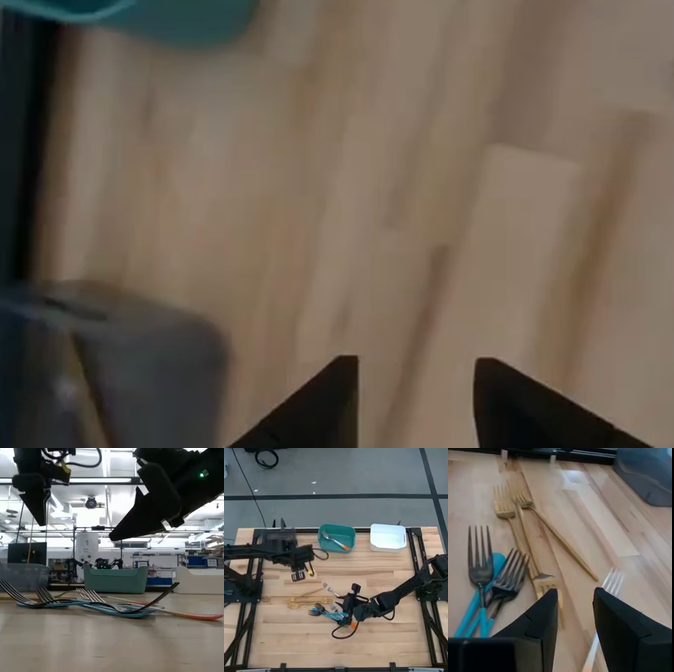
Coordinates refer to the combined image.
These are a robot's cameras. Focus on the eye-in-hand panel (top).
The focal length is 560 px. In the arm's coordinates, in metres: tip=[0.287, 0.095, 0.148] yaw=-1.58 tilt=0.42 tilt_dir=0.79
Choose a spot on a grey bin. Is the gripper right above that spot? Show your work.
Grey bin: at (78, 349)
Spot straight below the gripper: (501, 315)
Offset right in the image ≈ -0.248 m
Offset up in the image ≈ -0.026 m
Image right, in the arm's axes = (cos(yaw), sin(yaw)) = (cos(-1.58), sin(-1.58)) = (-0.009, -1.000)
Image up, in the arm's axes = (-sin(yaw), cos(yaw)) = (1.000, -0.009)
Move = offset right × image right + offset up × image up = -0.248 × (-0.009, -1.000) + (-0.026) × (1.000, -0.009) = (-0.024, 0.248) m
Goal = tip + move = (0.287, 0.095) + (-0.024, 0.248) = (0.263, 0.343) m
Length of the move = √((-0.024)² + 0.248²) = 0.249 m
Lined up (within 0.02 m)? 0.249 ≥ 0.02, so no
